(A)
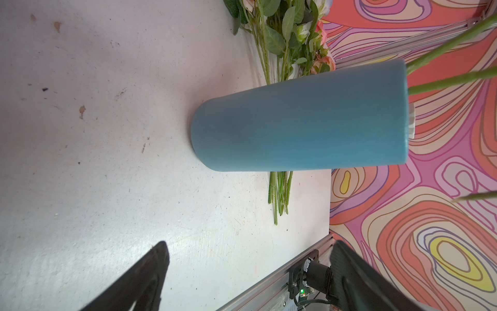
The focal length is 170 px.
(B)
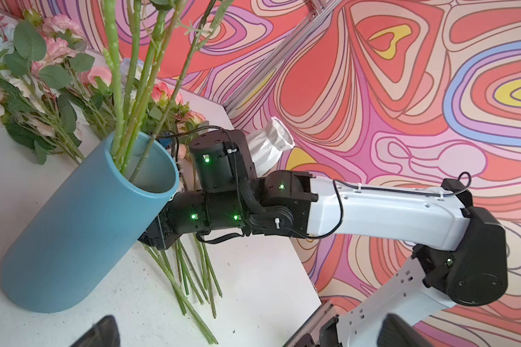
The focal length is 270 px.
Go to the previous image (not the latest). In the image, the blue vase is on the right.
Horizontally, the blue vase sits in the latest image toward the left.
